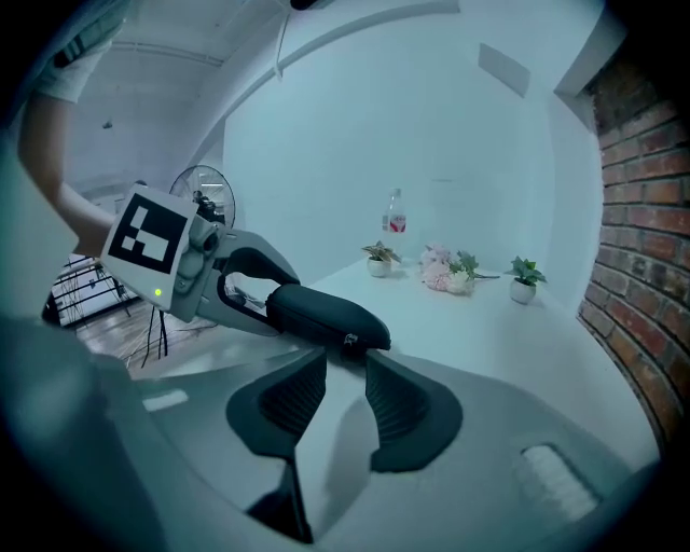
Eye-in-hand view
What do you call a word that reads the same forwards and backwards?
A palindrome

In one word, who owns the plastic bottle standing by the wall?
Unknown

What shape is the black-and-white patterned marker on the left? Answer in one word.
Square

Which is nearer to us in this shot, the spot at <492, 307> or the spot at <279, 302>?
The spot at <279, 302>, it seems.

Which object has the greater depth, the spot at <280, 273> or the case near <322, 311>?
It would be the spot at <280, 273>.

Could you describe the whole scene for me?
A fisheye view looks past dark gripper jaws at a white table against a pale wall, with a brick wall on the right. Small potted plants, pink flowers and a bottle sit towards the back, while another gripper with a black-and-white marker reaches in from the left near a dark, rounded case. A person's arm and a fan are visible on the left.

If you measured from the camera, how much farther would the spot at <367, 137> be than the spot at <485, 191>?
My estimate is 0.155 m.

